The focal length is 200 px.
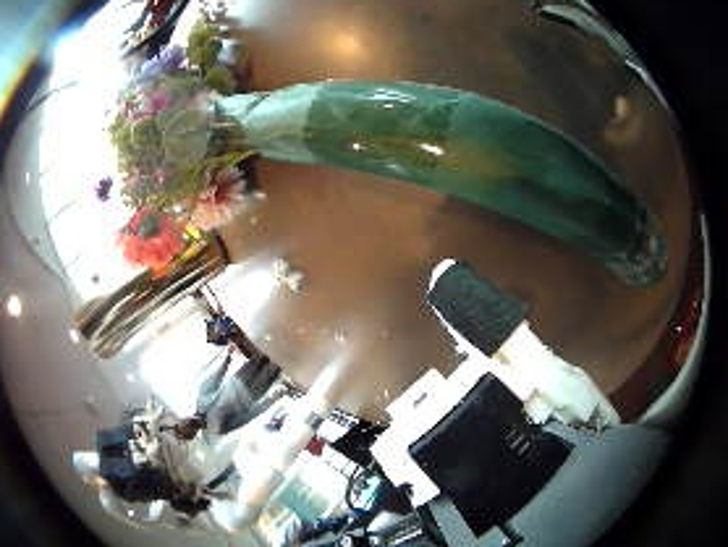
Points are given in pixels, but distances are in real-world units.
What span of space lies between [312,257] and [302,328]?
0.143m

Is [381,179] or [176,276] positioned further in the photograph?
[176,276]

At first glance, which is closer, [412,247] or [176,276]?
[412,247]

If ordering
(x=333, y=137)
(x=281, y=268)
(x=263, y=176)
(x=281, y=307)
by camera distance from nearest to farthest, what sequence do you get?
(x=333, y=137), (x=263, y=176), (x=281, y=268), (x=281, y=307)

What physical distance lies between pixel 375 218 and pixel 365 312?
0.300 feet

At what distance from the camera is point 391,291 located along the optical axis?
5.96 inches

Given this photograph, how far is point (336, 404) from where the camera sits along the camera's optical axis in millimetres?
434

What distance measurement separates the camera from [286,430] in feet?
1.416

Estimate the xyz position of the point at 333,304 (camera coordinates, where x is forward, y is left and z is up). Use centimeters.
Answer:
(20.0, 3.1, -3.2)

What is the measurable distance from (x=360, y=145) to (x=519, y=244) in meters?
0.093

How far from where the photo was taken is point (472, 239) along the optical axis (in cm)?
10.1

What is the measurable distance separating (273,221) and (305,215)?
4.7 cm

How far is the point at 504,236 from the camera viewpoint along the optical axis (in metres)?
0.092

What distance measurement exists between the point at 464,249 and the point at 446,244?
1.1 centimetres

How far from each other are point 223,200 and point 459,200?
0.175 meters

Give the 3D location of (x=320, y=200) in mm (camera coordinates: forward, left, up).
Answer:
(137, 31, 54)

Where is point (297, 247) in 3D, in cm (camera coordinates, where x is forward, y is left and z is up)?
(18.0, 6.3, 2.5)

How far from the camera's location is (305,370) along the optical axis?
1.308 feet

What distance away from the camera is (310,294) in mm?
213

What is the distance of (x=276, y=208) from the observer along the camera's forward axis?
0.166 metres

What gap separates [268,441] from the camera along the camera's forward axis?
40.1 cm

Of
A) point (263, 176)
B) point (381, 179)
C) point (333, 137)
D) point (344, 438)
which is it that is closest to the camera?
point (333, 137)

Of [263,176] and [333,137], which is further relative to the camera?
[263,176]
